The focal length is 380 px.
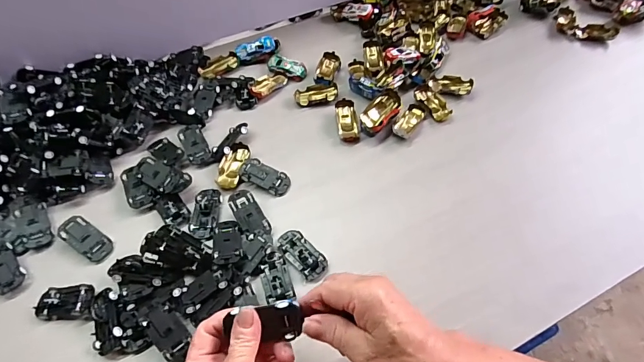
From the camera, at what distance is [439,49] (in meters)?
0.579

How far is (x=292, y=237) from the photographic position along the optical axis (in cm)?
43.9

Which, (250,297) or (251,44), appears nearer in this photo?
(250,297)

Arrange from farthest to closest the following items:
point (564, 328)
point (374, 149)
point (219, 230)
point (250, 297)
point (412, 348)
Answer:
point (564, 328)
point (374, 149)
point (219, 230)
point (250, 297)
point (412, 348)

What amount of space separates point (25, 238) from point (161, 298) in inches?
7.56

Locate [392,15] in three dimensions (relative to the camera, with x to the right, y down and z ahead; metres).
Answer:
(0.120, -0.280, 0.642)

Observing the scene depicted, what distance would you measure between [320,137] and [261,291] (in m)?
0.218

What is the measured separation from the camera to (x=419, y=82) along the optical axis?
55.8cm

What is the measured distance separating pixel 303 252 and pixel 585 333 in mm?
994

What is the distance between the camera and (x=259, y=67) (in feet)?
2.005

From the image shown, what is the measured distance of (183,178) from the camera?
18.73 inches

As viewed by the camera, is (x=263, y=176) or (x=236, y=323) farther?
(x=263, y=176)

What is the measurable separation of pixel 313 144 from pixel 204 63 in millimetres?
238

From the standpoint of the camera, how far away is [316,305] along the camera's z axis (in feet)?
0.986

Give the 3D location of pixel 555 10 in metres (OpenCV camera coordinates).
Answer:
(0.398, -0.291, 0.626)

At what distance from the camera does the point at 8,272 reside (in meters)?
0.430

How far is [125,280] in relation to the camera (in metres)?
0.404

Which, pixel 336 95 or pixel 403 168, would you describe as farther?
pixel 336 95

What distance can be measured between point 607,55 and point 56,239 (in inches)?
32.30

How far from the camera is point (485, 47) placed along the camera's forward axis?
60.6 centimetres

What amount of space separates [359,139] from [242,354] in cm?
31.8

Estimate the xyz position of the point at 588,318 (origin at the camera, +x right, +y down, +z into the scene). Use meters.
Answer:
(0.765, 0.395, 1.047)

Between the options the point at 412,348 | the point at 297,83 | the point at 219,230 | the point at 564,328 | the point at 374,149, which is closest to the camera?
the point at 412,348
